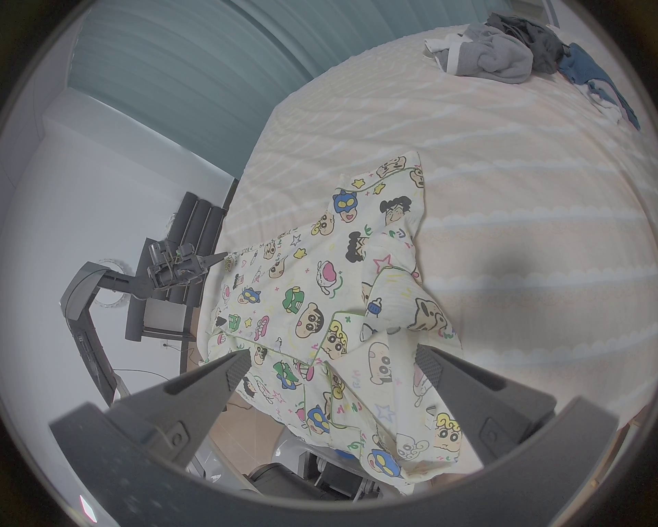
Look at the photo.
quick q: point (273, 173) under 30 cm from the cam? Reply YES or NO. NO.
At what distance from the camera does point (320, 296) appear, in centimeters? 26.0 cm.
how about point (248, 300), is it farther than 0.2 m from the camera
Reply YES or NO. YES.
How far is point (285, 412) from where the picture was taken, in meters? 0.237 m.
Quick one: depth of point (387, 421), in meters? 0.155 m.
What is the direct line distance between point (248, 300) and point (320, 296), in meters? 0.192 m.
